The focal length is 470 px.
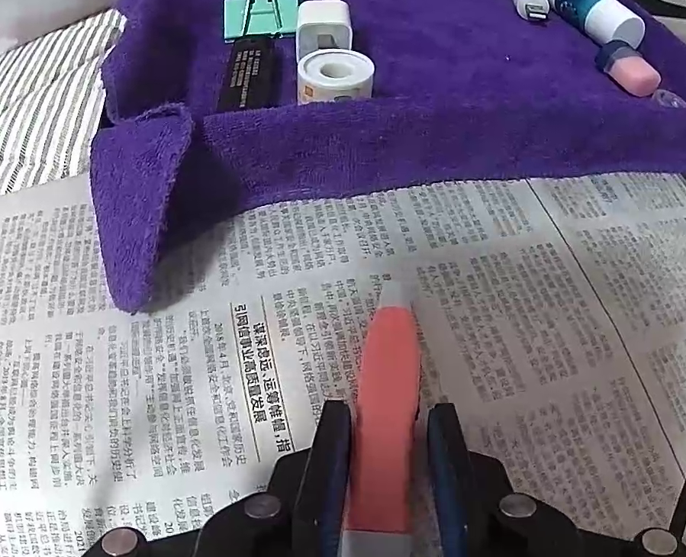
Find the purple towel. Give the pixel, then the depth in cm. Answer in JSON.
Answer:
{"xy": [472, 135], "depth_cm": 15.8}

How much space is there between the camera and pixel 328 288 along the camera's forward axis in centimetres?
14.9

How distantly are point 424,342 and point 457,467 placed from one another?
0.183 ft

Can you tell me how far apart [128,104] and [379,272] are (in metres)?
0.113

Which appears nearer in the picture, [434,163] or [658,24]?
[434,163]

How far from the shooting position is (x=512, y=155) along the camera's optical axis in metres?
0.169

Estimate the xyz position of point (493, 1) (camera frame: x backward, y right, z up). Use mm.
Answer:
(-279, 102, 199)

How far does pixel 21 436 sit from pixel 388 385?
0.115 meters

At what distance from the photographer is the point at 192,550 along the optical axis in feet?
0.229

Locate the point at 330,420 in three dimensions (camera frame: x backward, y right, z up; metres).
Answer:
(-0.108, -0.003, -0.034)

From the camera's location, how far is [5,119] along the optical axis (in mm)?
209

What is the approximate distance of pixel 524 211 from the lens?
17.2 centimetres

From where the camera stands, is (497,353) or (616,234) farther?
(616,234)

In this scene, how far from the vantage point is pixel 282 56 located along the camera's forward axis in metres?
0.219

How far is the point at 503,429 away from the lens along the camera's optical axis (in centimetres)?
12.3

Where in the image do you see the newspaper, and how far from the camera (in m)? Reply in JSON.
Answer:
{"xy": [549, 303], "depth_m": 0.148}

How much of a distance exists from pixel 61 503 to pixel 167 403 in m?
0.046

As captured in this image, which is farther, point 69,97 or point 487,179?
point 69,97

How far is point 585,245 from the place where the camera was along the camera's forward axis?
0.164m
